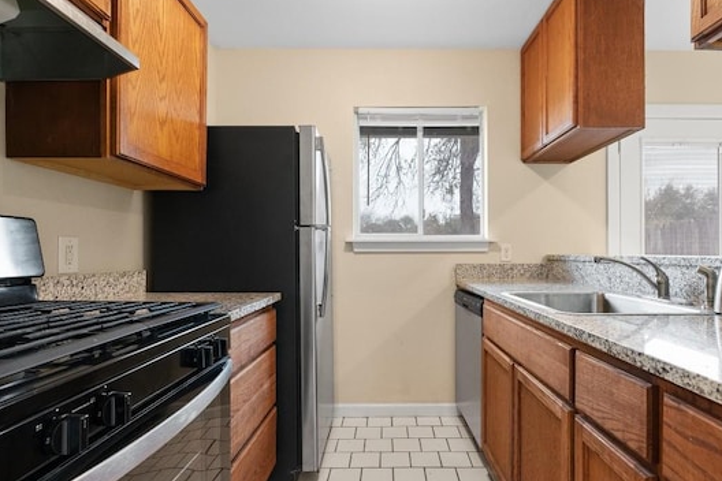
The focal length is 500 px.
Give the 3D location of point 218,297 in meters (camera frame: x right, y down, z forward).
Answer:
(-0.57, 0.23, 2.04)

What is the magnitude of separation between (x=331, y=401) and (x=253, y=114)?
1813 mm

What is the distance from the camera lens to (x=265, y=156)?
7.37ft

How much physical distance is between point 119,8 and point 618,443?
1742 mm

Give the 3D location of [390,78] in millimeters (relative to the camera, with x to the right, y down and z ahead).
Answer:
(190, -1022, 3162)

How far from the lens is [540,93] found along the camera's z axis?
108 inches

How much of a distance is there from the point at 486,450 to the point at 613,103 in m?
1.70

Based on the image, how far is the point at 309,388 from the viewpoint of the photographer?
2.24 metres

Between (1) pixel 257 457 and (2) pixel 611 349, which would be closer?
(2) pixel 611 349

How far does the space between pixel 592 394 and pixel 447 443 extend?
1679 millimetres

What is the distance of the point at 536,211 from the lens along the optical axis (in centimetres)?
312

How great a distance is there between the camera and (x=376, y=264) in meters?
3.16

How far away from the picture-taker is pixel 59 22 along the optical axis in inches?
46.7

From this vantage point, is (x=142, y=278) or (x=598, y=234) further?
(x=598, y=234)

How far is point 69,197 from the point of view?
1.84 metres

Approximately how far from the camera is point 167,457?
3.39 feet

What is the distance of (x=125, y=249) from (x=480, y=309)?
1646mm

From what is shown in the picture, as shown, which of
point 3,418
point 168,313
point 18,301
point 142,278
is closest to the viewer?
point 3,418

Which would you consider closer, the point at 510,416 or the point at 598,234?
the point at 510,416

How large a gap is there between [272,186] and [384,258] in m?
1.13

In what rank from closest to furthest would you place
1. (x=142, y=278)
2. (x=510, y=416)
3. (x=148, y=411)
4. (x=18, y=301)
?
(x=148, y=411), (x=18, y=301), (x=510, y=416), (x=142, y=278)

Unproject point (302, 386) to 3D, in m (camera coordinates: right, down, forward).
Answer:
(-0.26, 0.65, 2.22)

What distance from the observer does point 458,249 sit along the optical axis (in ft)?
10.2
